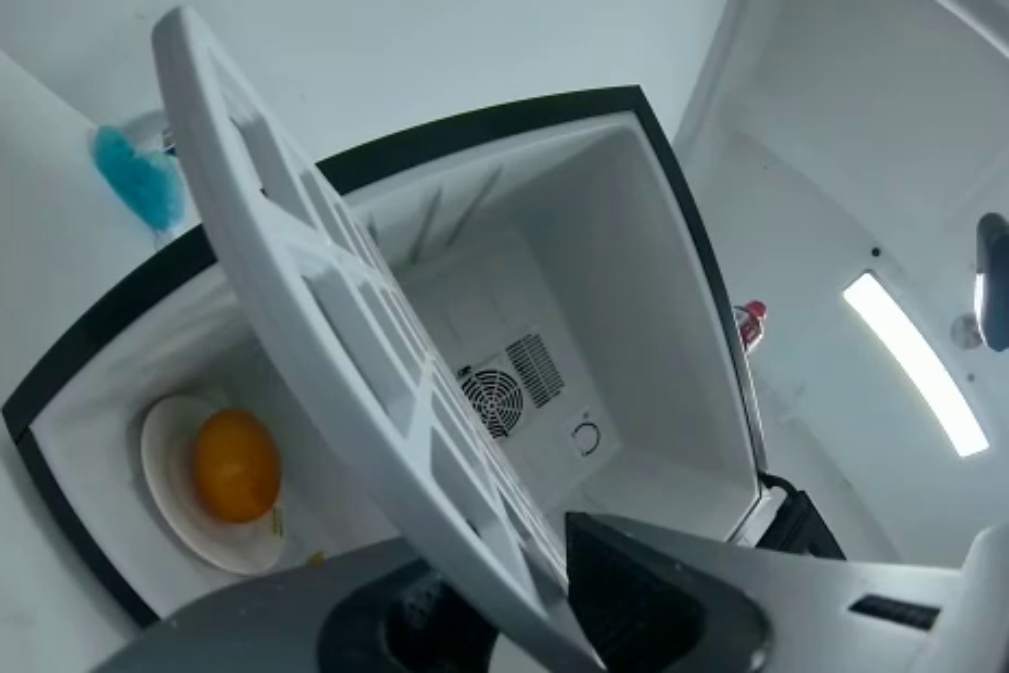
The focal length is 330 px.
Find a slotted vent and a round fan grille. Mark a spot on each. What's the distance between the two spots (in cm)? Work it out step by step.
Slotted vent: at (530, 357), depth ≈ 39.6 cm
Round fan grille: at (495, 396), depth ≈ 36.9 cm
Difference in the image plane ≈ 5.9 cm
Depth difference = 39.6 - 36.9 = 2.7 cm
Distance = √(difference in the image plane² + depth difference²) = √(5.9² + 2.7²) = 6.5 cm
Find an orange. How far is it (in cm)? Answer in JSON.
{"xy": [235, 465], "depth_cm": 16.9}
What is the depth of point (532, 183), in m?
0.235
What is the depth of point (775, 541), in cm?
23.5
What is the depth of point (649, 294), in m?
0.273
